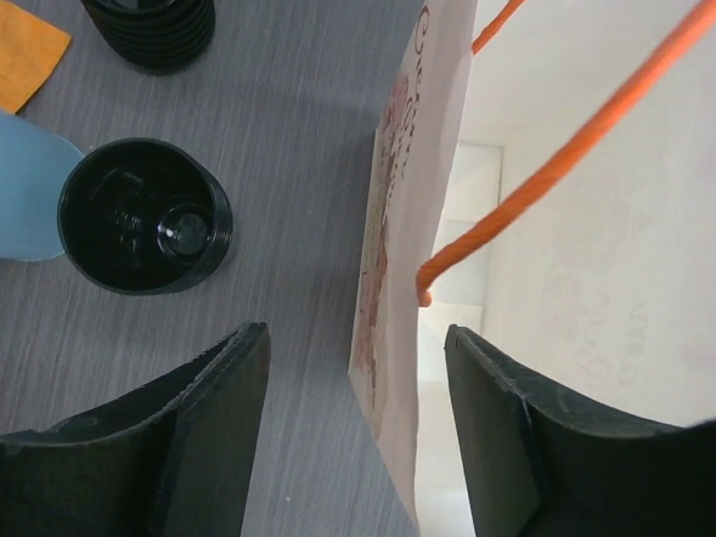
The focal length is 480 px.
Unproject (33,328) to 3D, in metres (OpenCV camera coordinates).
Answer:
(-0.262, 0.049, 0.386)

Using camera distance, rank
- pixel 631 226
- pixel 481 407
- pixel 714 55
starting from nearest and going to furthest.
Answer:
pixel 481 407, pixel 714 55, pixel 631 226

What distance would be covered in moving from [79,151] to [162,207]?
104 millimetres

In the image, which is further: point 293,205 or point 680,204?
point 293,205

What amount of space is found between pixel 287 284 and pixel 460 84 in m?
0.285

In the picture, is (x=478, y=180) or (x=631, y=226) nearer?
(x=631, y=226)

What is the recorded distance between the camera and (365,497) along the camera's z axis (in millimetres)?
400

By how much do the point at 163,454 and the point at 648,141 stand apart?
0.792ft

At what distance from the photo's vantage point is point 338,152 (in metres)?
0.405

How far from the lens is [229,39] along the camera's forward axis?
1.316ft

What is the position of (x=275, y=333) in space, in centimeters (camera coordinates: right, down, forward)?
(-6.9, 5.4, 39.8)

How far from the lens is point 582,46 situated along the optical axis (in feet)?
0.741

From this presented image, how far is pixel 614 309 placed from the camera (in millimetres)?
233

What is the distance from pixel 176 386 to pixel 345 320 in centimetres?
31.2

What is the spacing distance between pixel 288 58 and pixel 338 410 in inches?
11.75

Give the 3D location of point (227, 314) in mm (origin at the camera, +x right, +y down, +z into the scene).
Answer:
(-107, 38, 396)

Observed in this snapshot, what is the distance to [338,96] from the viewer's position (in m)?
0.406

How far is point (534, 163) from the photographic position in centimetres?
35.0

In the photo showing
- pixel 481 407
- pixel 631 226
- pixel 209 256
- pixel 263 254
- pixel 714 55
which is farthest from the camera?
pixel 263 254

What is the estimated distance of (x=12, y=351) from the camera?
38.5 cm

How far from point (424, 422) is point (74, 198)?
306 mm

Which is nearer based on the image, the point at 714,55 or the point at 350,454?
the point at 714,55

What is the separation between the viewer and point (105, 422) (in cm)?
7.4
